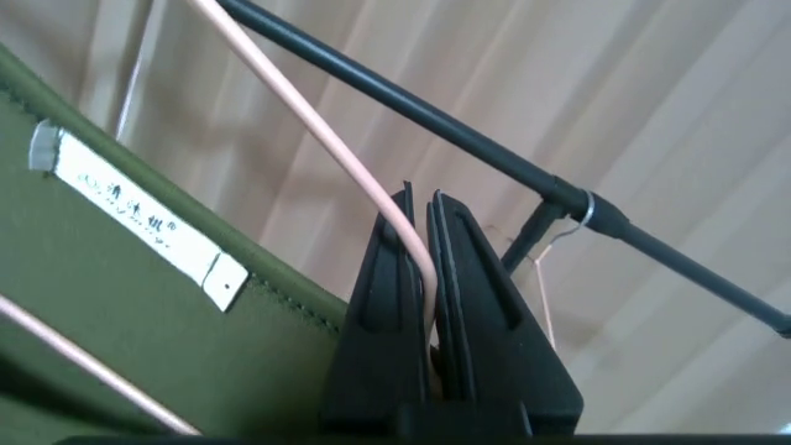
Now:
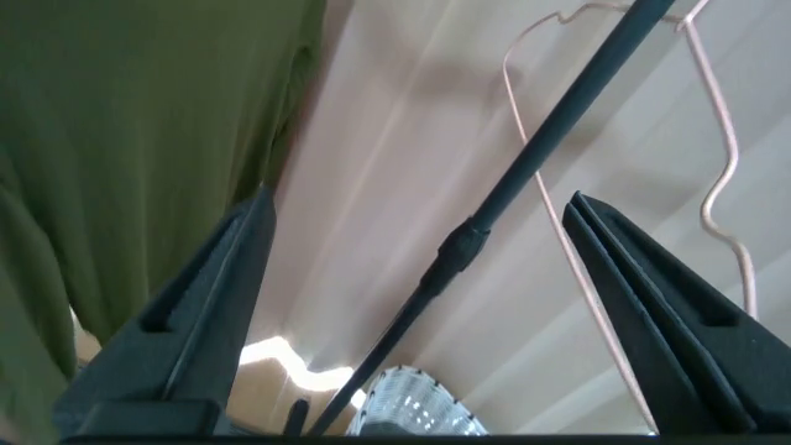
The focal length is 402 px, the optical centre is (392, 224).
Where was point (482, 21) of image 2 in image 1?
[421, 196]
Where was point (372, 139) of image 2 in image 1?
[339, 274]
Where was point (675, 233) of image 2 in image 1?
[588, 348]
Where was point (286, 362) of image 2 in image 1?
out of view
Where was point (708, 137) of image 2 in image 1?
[597, 275]
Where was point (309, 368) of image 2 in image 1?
out of view
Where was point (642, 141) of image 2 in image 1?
[549, 278]
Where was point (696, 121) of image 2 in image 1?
[586, 264]
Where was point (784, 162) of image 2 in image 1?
[655, 294]
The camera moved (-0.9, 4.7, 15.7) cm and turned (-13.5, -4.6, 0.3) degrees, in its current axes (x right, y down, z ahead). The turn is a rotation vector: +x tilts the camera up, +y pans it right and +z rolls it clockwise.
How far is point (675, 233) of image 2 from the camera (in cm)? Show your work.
Match in image 1: (588, 348)
Lens distortion: small
Without the rotation = (588, 348) rotated by (13.5, 4.6, -0.3) degrees = (620, 252)
Parallax in x = 620 - 675 = -55 px
Pixels from centre = 620 - 392 = 228 px
Depth = (focal length * move right - pixels from centre * move ahead) / parallax = (402 * (-0.9) - 228 * 15.7) / (-55) = (-361.8 - 3579.6) / (-55) = -3941.4 / (-55) = 71.7 cm
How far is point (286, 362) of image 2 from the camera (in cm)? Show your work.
Match in image 1: out of view, so can't triangulate
Depth by eye ~ 103.1 cm
